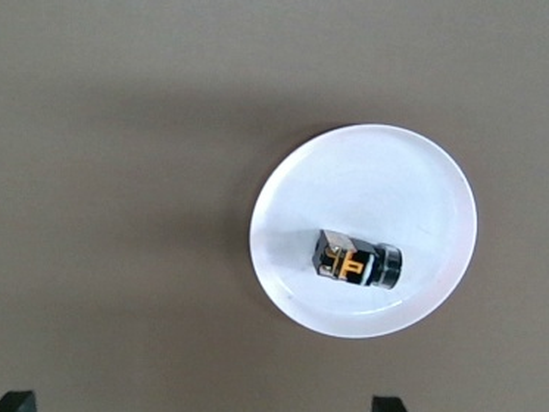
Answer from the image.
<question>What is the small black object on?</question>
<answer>a round white plate</answer>
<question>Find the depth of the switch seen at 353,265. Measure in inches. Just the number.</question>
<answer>18.0</answer>
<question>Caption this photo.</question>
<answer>A small black device with yellow-orange and metal parts lies on a round white plate.</answer>
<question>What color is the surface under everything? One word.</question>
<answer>brown</answer>
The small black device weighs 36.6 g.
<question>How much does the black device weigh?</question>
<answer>36.6 g</answer>
